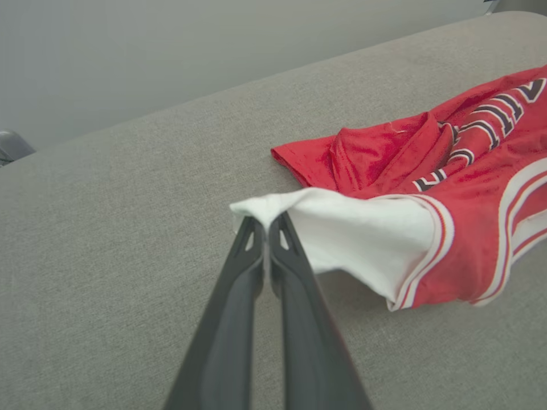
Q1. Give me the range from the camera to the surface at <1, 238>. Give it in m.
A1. 0.255 metres

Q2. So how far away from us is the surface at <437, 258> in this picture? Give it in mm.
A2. 151 millimetres

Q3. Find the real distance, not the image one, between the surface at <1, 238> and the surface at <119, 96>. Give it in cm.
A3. 36.5 centimetres

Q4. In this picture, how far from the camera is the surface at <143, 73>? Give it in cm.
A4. 50.3 centimetres

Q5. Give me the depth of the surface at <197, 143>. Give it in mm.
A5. 315 millimetres

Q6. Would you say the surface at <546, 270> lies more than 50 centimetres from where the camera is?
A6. nope

